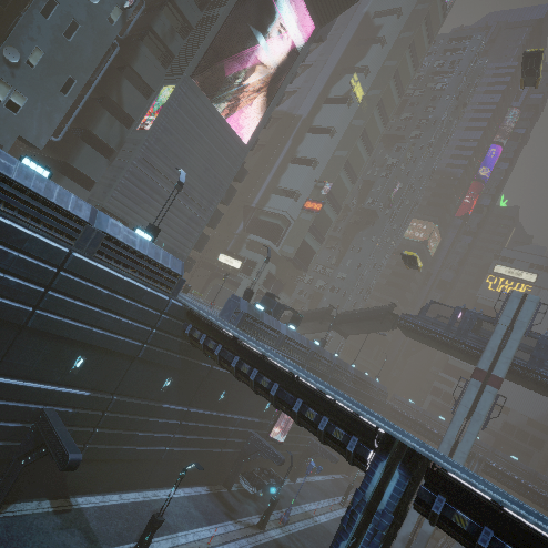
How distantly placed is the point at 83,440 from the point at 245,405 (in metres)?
13.1

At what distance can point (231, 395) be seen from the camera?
1042 inches

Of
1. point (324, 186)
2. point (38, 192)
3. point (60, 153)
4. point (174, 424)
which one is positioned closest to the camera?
point (38, 192)

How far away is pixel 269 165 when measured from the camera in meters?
61.3

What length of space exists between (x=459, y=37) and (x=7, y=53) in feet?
290

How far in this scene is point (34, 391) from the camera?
15.2 meters

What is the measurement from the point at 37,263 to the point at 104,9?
20.1 m

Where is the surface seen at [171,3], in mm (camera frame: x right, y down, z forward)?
(-8380, -21815, 28462)

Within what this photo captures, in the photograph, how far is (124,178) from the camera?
2640 cm

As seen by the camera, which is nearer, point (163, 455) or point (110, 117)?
point (163, 455)

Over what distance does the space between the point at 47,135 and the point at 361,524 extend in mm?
28453

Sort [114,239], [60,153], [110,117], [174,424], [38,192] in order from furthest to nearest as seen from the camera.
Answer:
[110,117], [60,153], [174,424], [114,239], [38,192]

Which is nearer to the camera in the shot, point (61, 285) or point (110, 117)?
point (61, 285)

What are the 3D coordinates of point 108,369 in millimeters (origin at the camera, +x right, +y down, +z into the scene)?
(-8662, 5003, 17896)

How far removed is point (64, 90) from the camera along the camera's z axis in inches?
915

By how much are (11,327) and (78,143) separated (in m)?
17.5

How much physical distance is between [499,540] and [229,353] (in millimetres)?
12130

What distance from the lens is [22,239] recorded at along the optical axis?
13121 millimetres

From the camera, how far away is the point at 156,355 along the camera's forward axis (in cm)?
1975

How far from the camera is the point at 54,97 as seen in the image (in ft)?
74.9

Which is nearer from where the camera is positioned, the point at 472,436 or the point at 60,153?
the point at 60,153

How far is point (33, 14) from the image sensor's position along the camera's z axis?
20.8m

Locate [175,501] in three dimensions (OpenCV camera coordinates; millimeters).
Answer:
(-6657, 15342, 23332)
